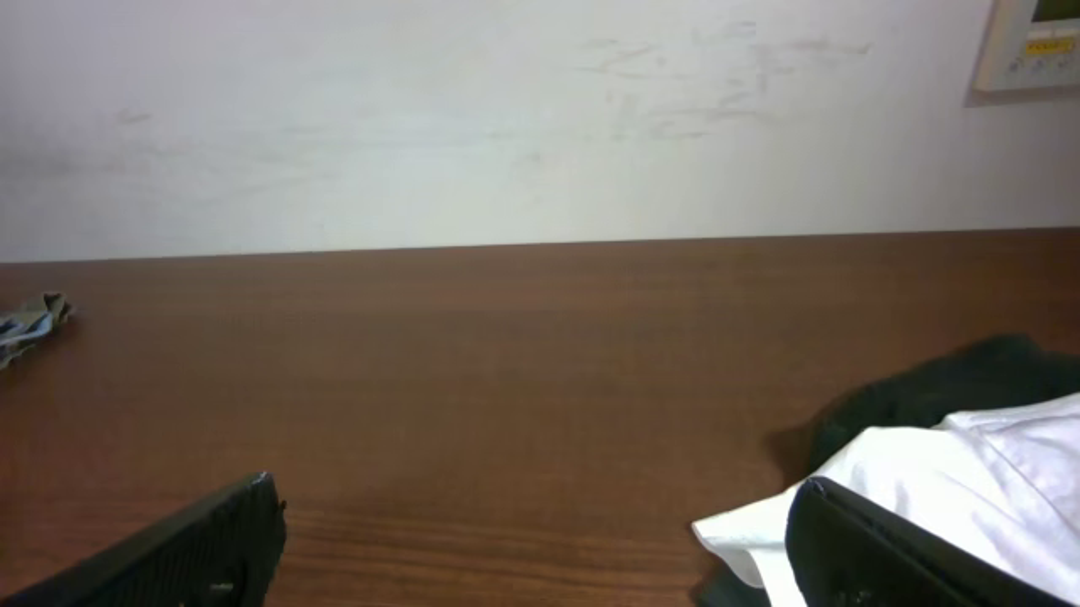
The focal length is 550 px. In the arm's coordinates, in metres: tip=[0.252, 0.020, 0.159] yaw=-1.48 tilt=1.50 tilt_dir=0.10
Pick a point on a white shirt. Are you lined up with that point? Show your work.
White shirt: pixel (988, 464)
Where the gripper would land if lowered straight down: below the picture
Offset right in the picture ≈ 0.205 m
Offset up in the picture ≈ 0.126 m
Picture right, in the arm's axes = (cos(yaw), sin(yaw)) = (cos(-1.48), sin(-1.48)) = (0.091, -0.996)
Picture up, in the arm's axes = (-sin(yaw), cos(yaw)) = (0.996, 0.091)
Move = offset right × picture right + offset up × picture up = 0.205 × (0.091, -0.996) + 0.126 × (0.996, 0.091) = (0.144, -0.193) m
Goal = tip + move = (0.252, 0.020) + (0.144, -0.193) = (0.396, -0.173) m
Distance to move = √(0.144² + (-0.193)²) = 0.241 m
Lined up (within 0.02 m)? 0.241 ≥ 0.02, so no
